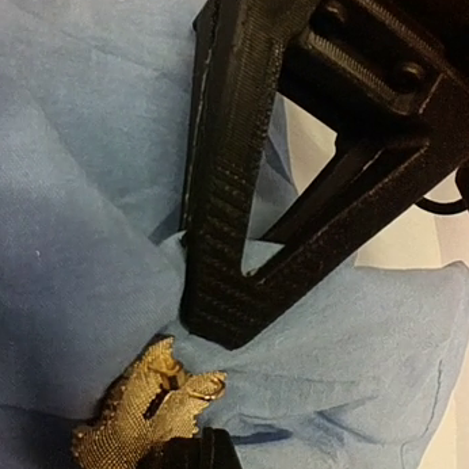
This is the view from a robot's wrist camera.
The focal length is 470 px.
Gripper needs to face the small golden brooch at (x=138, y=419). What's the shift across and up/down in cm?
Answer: Left: 1.0 centimetres / up: 1.3 centimetres
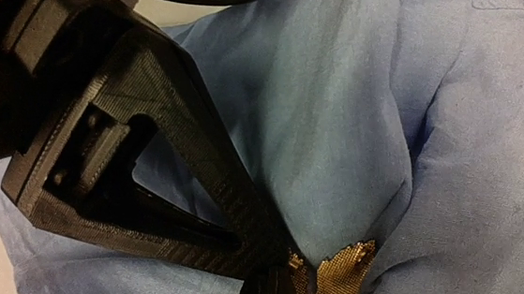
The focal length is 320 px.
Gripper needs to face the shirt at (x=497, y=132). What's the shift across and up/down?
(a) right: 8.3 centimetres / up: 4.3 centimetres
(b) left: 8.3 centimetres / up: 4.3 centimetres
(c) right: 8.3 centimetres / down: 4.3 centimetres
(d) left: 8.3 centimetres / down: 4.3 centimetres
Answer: a
